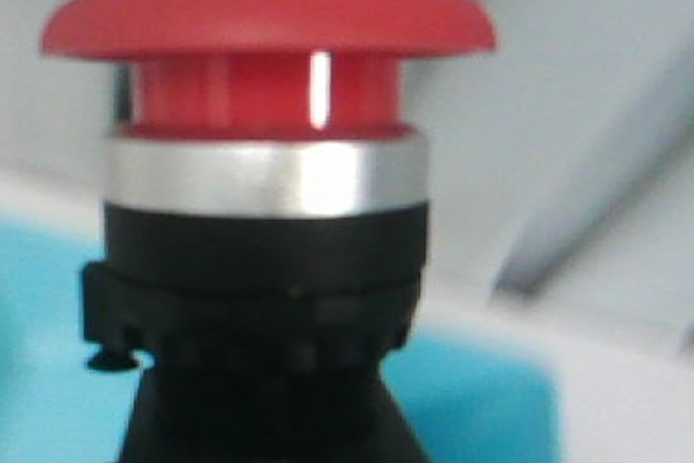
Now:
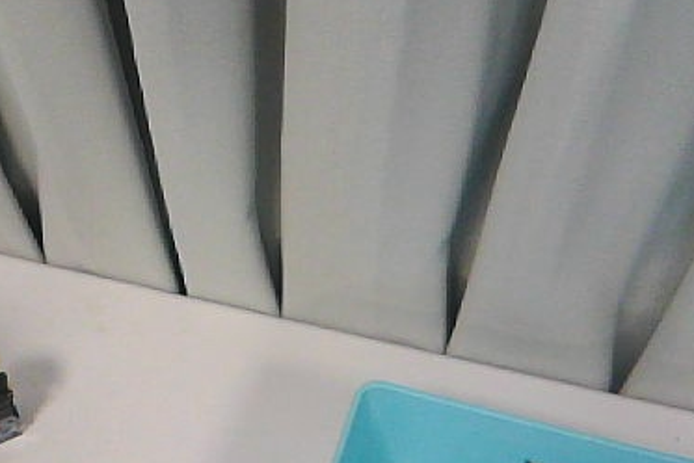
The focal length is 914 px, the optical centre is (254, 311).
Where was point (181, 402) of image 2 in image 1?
out of view
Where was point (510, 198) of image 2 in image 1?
out of view
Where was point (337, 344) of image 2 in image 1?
out of view
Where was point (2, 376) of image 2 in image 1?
out of view
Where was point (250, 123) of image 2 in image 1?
out of view
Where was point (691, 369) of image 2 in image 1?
hidden
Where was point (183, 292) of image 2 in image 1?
out of view
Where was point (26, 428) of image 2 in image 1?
out of view
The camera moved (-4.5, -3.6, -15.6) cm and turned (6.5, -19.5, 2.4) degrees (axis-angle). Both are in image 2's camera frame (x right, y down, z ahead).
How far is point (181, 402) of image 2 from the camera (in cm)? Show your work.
Same point in image 1: out of view, so can't triangulate
Depth by eye ≈ 65.0 cm
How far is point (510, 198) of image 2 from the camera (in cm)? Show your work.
Same point in image 1: out of view, so can't triangulate
Depth by eye ≈ 50.6 cm
